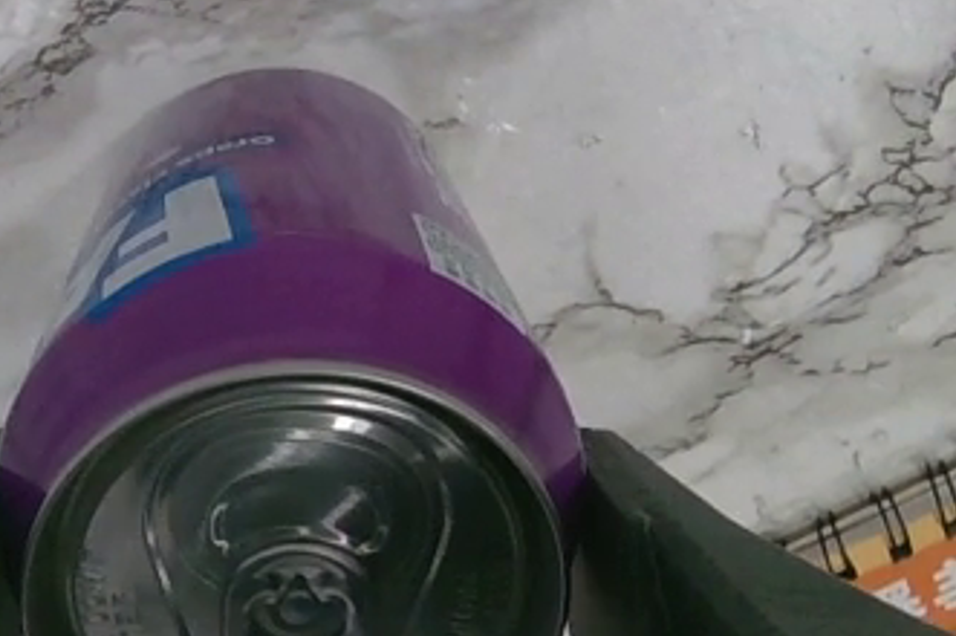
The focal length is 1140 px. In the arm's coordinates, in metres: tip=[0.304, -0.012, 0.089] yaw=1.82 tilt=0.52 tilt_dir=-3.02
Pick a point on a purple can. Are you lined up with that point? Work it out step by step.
Purple can: at (287, 388)
Where the gripper would land: (299, 456)
Error right in the picture ≈ -0.002 m
Error up in the picture ≈ 0.026 m
Picture right, in the arm's axes = (cos(yaw), sin(yaw)) = (cos(1.82), sin(1.82)) = (-0.247, 0.969)
Picture up, in the arm's axes = (-sin(yaw), cos(yaw)) = (-0.969, -0.247)
Move = error right * picture right + error up * picture up = -0.002 * (-0.247, 0.969) + 0.026 * (-0.969, -0.247) = (-0.025, -0.008) m
Goal = tip + move = (0.304, -0.012) + (-0.025, -0.008) = (0.279, -0.020) m
Length of the move = sqrt((-0.025)^2 + (-0.008)^2) = 0.026 m
Lined up (within 0.02 m)? 0.026 >= 0.02, so no
